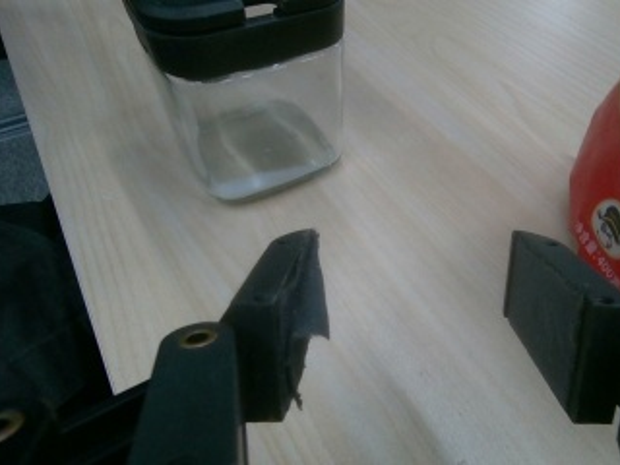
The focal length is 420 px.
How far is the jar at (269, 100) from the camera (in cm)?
16.8
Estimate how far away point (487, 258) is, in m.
0.19
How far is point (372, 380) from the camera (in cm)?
15.2
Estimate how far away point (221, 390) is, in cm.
5.6
